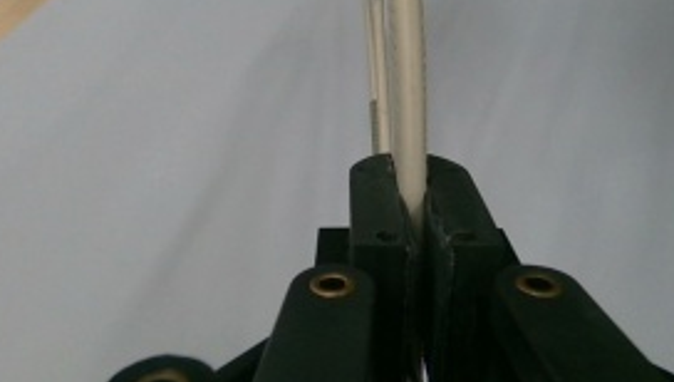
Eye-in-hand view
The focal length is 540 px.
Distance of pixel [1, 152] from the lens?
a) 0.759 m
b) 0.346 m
b) 0.346 m
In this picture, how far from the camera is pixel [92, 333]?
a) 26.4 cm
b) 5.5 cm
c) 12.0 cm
a) 26.4 cm
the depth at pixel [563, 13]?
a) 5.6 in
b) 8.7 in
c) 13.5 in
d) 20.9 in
c) 13.5 in
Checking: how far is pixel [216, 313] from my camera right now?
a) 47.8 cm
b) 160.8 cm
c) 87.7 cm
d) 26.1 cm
d) 26.1 cm
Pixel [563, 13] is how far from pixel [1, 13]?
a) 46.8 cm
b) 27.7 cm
a) 46.8 cm
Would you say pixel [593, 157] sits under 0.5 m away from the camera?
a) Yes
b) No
a) Yes
